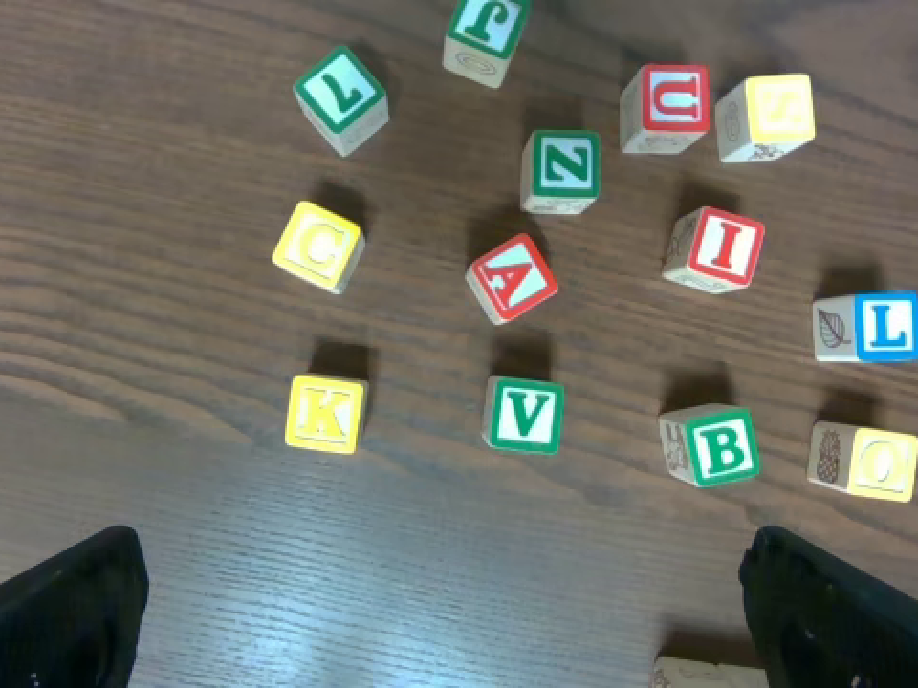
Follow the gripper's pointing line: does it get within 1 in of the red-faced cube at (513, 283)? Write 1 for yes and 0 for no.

0

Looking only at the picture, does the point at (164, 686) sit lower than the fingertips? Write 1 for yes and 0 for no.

1

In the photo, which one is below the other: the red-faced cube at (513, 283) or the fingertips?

the fingertips

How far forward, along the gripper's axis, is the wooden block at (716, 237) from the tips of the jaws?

about 19.4 cm

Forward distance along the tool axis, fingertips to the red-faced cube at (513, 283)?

about 18.1 cm

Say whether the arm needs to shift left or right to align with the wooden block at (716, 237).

right

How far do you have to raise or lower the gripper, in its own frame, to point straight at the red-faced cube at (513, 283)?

down: 2.2 cm

